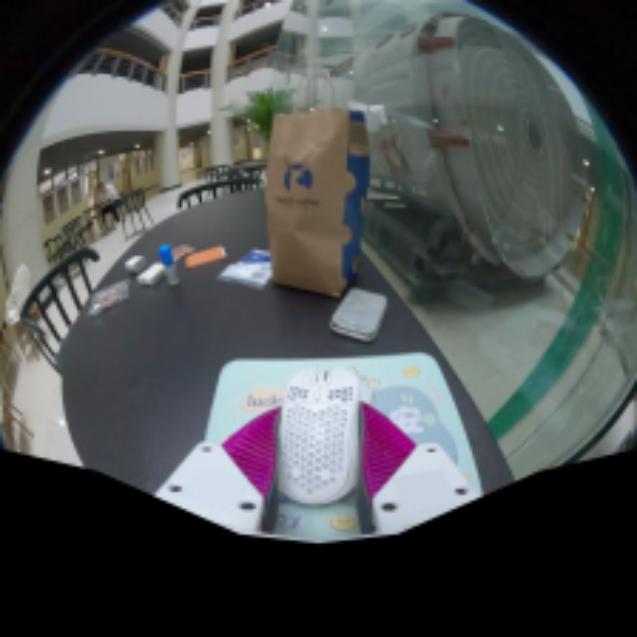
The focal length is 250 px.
[request] quick q: the surface at [393, 325] farther from cam than the surface at [280, 365]? Return a boolean.
[reply] true
[request] Need the farther of the surface at [194, 379] and the surface at [166, 149] from the camera. Reply in plain English.
[reply] The surface at [166, 149] is the farther one.
[request] How far are the surface at [166, 149] and the dark round table seen at [157, 356] from each other? Roughly is fine. Reply in plain English.
[reply] Looks like 768 cm.
[request] Could you work out the distance between the surface at [280, 365] and the paper bag seen at [311, 197]? Roughly is fine. Reply in plain English.
[reply] Around 22 cm.
[request] I'm wondering how far the surface at [194, 379] is from the surface at [393, 325]. Roughly is fine. Reply in plain English.
[reply] That's roughly 28 cm.
[request] Which sits closer to the camera, the surface at [163, 385] or the surface at [234, 300], in this frame? Reply in plain English.
[reply] The surface at [163, 385] is closer.
[request] Between the surface at [231, 263] and the paper bag seen at [311, 197], which is further from where the shot was taken? Reply in plain English.
[reply] The surface at [231, 263] is further away.
